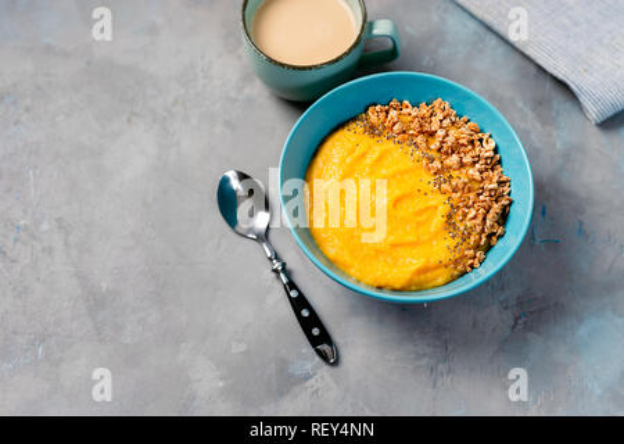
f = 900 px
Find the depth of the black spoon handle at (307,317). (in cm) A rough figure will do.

62 cm

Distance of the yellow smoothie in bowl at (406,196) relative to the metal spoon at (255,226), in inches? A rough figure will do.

4 in

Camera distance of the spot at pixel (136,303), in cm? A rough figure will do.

63 cm

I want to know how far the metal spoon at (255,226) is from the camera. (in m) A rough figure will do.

0.64 m

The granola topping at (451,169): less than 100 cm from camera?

yep

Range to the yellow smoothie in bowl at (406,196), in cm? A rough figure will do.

59 cm

